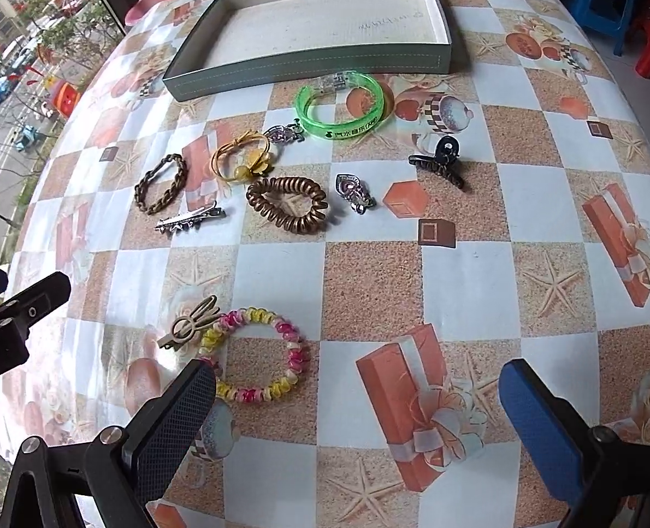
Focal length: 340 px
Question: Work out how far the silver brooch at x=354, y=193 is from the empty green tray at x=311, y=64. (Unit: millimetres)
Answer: 146

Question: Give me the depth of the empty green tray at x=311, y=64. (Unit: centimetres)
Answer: 27.0

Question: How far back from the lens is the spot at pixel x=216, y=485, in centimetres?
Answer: 18.2

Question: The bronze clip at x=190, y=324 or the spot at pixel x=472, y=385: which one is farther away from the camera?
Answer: bronze clip at x=190, y=324

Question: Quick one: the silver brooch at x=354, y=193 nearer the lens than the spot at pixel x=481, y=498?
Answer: No.

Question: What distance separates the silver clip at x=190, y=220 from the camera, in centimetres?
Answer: 24.7

